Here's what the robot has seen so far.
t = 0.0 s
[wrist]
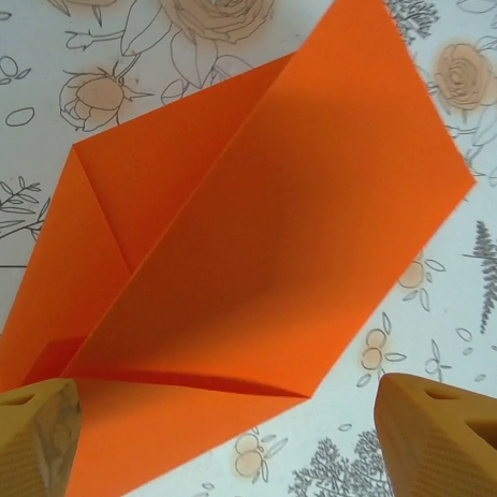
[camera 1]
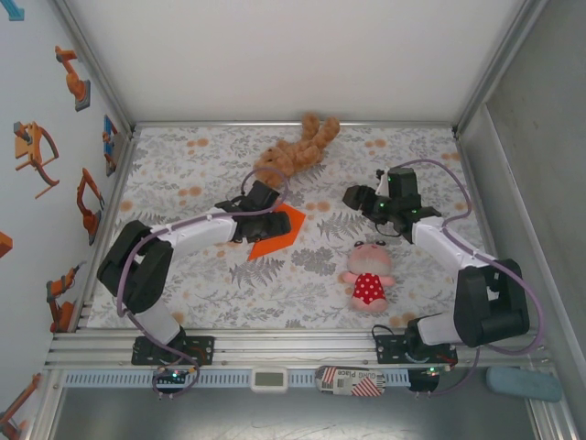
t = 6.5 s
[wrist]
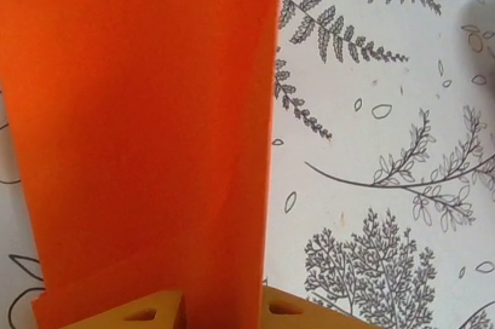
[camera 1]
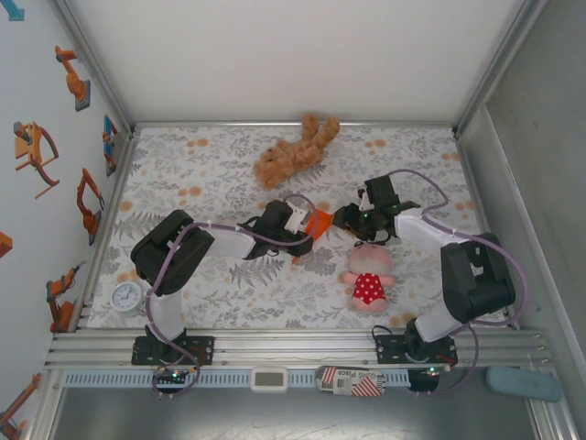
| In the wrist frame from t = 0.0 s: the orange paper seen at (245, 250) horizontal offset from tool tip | Right 5 millimetres. |
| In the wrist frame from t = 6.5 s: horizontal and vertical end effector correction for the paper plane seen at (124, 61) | Left 18 millimetres; up 43 millimetres. |
